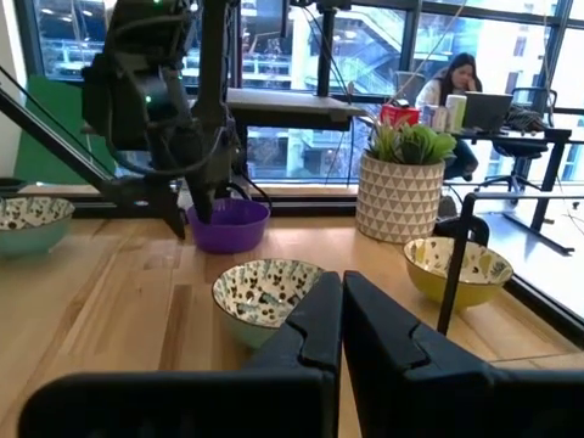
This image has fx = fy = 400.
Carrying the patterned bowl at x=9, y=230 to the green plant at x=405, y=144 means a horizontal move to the right in the frame.
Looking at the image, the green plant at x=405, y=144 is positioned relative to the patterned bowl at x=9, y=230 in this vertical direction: up.
